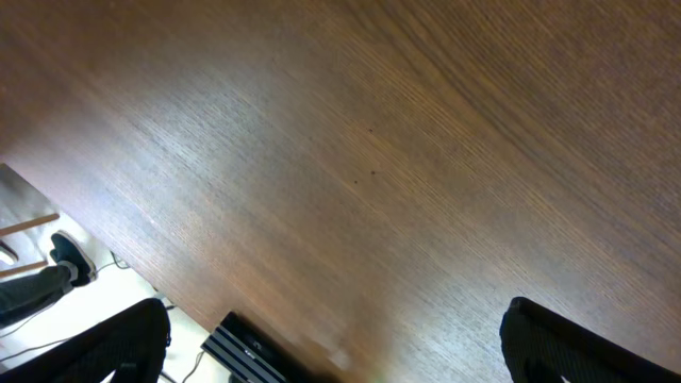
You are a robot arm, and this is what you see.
The actual distance between point (576, 278) and point (245, 173) is close to 27.8 cm.
Point (349, 148) sits 26.9 cm from the camera.
In this image, the depth of point (462, 325) is roughly 30.0 cm.
